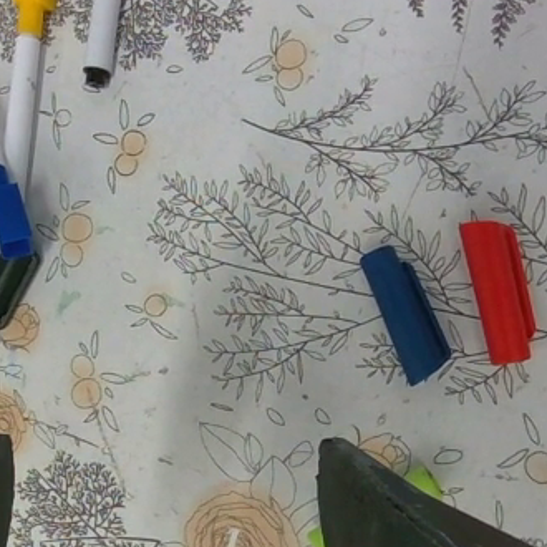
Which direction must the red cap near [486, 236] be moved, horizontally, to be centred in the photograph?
Left.
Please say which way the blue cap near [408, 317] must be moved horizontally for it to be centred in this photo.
Left.
